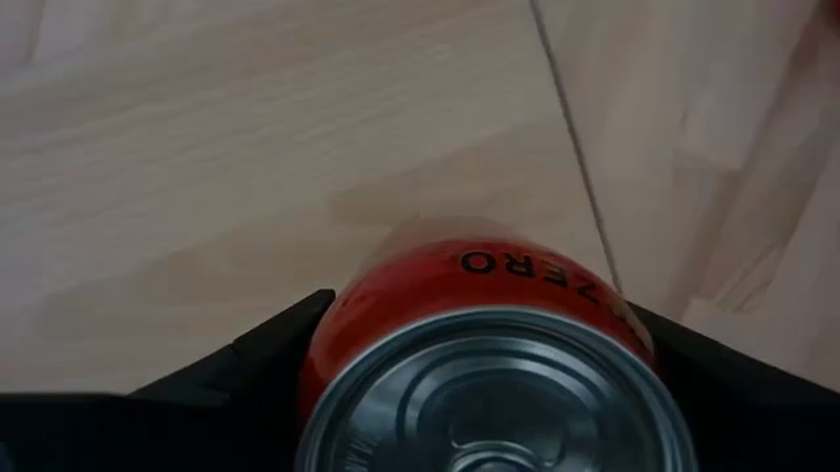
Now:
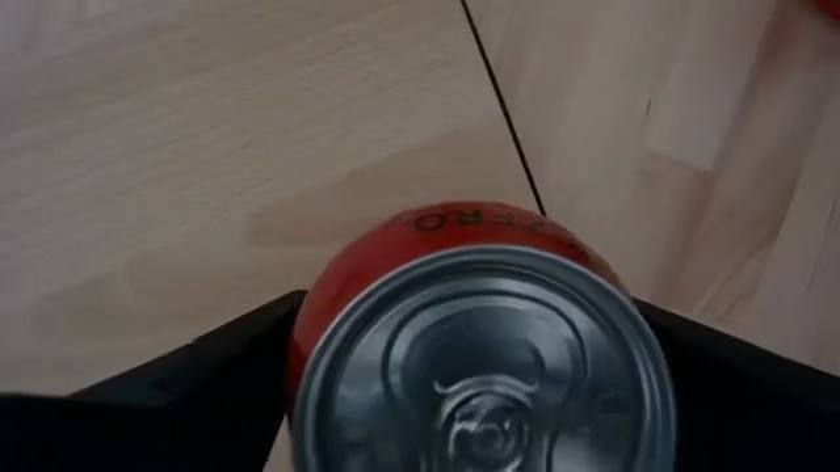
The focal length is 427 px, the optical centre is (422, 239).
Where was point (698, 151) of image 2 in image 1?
[729, 152]
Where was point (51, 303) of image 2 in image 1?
[151, 271]
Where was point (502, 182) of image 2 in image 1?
[560, 175]
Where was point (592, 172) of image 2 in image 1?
[631, 168]
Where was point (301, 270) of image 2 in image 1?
[377, 248]
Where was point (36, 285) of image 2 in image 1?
[137, 254]
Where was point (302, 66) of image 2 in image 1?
[386, 62]
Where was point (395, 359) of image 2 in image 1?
moved
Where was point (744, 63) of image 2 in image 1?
[776, 72]
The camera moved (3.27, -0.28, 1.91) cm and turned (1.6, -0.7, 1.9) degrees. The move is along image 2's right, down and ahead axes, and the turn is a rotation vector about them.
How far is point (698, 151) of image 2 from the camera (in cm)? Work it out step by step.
Match in image 1: (729, 152)
Lens distortion: small
Without the rotation = (729, 152) rotated by (-1.6, 0.7, -1.9) degrees = (732, 153)
Parallax in x = 732 - 698 = 34 px
Pixels from centre = 732 - 422 = 310 px
Depth = (focal length * move right - pixels from centre * move ahead) / parallax = (427 * 3.27 - 310 * 1.91) / 34 = (1396.29 - 592.1) / 34 = 804.19 / 34 = 23.7 cm
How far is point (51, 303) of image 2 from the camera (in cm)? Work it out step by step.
Match in image 1: (151, 271)
Lens distortion: small
Without the rotation = (151, 271) rotated by (-1.6, 0.7, -1.9) degrees = (159, 292)
Parallax in x = 159 - 51 = 108 px
Pixels from centre = 159 - 422 = -263 px
Depth = (focal length * move right - pixels from centre * move ahead) / parallax = (427 * 3.27 - (-263) * 1.91) / 108 = (1396.29 - (-502.33)) / 108 = 1898.62 / 108 = 17.6 cm
